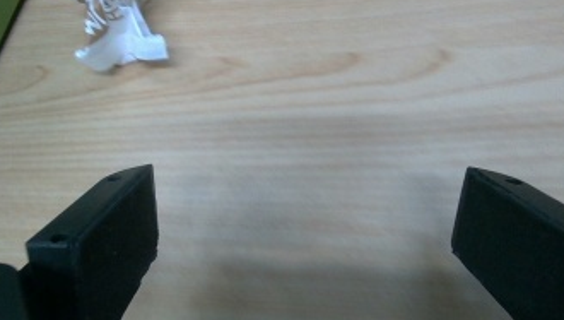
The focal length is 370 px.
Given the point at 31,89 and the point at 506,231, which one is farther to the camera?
the point at 31,89

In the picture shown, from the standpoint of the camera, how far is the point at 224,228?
0.120 metres

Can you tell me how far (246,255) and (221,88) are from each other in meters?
0.068

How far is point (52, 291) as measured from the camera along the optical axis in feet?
0.200

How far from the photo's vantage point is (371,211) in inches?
4.65

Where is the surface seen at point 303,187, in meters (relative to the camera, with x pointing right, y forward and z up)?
(0.007, 0.124, -0.009)

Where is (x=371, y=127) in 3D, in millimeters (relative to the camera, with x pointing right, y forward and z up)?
(31, 132, 11)

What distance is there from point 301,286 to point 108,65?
0.117m

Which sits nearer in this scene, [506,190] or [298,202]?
[506,190]

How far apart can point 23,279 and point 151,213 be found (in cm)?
3.5

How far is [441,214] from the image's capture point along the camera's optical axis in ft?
0.379

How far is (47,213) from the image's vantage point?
129 mm

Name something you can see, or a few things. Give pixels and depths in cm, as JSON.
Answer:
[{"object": "wrapper", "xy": [115, 16], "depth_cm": 14.1}]

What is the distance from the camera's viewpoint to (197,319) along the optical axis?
0.355 feet

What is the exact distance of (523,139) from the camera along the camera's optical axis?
124 millimetres

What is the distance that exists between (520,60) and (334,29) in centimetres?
7.0

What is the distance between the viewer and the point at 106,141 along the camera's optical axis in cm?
14.1

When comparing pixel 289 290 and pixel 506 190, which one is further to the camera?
pixel 289 290
